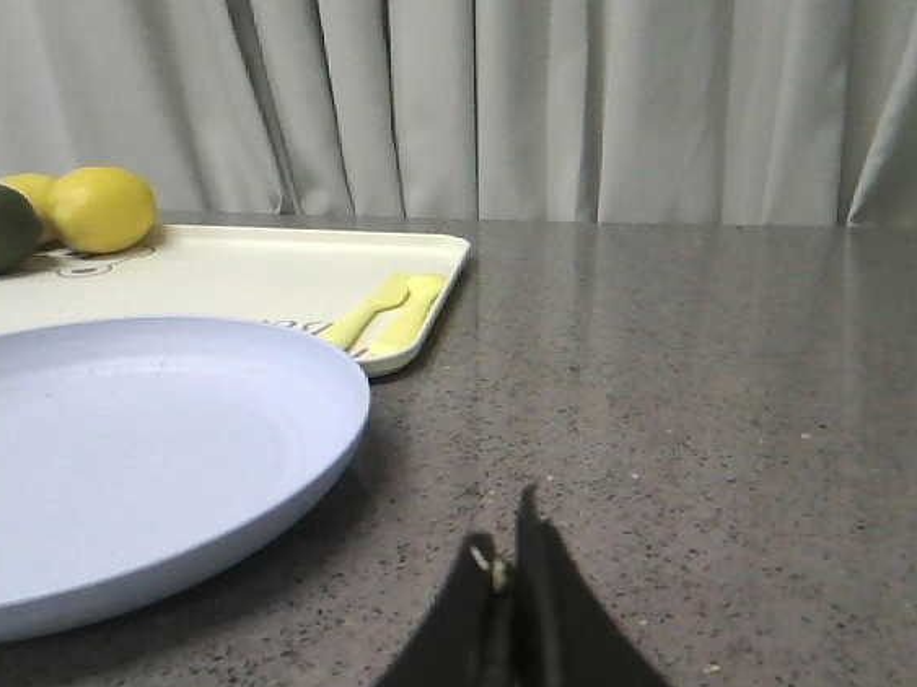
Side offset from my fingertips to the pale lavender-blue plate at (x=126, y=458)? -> 15.6cm to the left
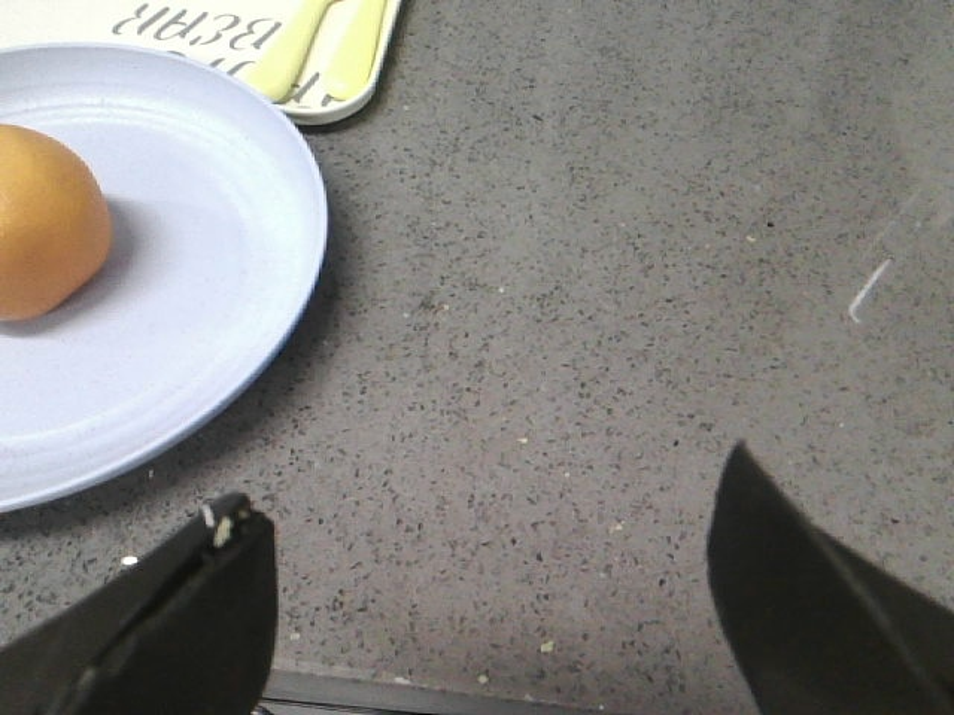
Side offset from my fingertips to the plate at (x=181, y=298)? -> 12.3cm to the left
